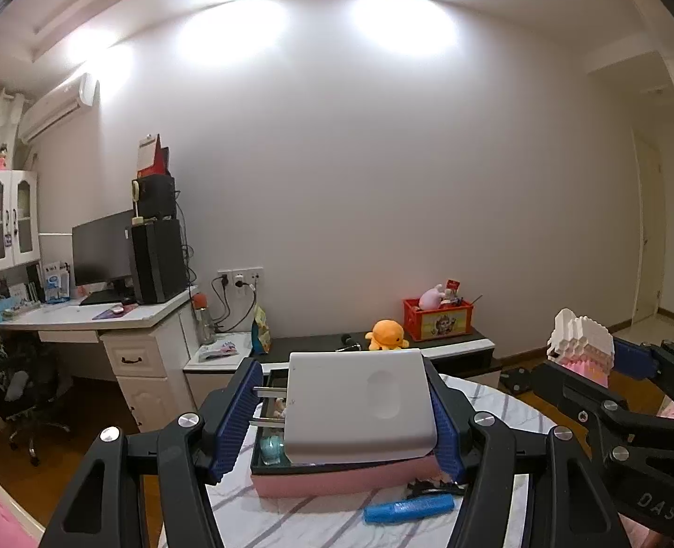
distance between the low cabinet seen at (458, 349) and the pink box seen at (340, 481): 1.1 metres
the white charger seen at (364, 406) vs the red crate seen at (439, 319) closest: the white charger
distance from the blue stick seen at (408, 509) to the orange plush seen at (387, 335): 1.0 metres
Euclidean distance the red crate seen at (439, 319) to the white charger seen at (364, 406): 1.3 metres
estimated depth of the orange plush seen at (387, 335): 1.2 metres
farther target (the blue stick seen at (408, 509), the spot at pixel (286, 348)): the spot at pixel (286, 348)
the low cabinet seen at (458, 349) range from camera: 1.2 metres
